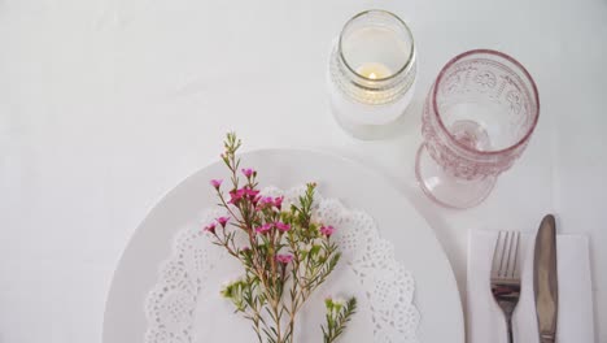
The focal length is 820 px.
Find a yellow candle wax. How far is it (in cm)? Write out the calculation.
Position in the image: (374, 70)
Edges: (357, 69), (391, 72)
Size in the image = √((391 − 357)² + (72 − 69)²) = 34 px
True size ≈ 3.0 cm
Distance from the camera = focal length × true size ÷ size in the image = 820 × 3.0 ÷ 34 = 72.4 cm
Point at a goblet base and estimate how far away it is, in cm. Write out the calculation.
Position in the image: (449, 183)
Edges: (415, 168), (484, 199)
Size in the image = √((484 − 415)² + (199 − 168)²) = 76 px
True size ≈ 6.7 cm
Distance from the camera = focal length × true size ÷ size in the image = 820 × 6.7 ÷ 76 = 72.3 cm
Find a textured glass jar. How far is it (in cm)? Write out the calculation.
Position in the image: (371, 73)
Edges: (362, 137), (381, 11)
Size in the image = √((381 − 362)² + (137 − 11)²) = 127 px
True size ≈ 11.1 cm
Distance from the camera = focal length × true size ÷ size in the image = 820 × 11.1 ÷ 127 = 71.7 cm
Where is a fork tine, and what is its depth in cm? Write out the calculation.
Position in the image: (497, 256)
Edges: (494, 277), (499, 231)
Size in the image = √((499 − 494)² + (277 − 231)²) = 46 px
True size ≈ 3.9 cm
Distance from the camera = focal length × true size ÷ size in the image = 820 × 3.9 ÷ 46 = 69.5 cm
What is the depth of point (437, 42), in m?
0.760
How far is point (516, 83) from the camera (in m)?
0.692
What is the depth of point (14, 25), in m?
0.798
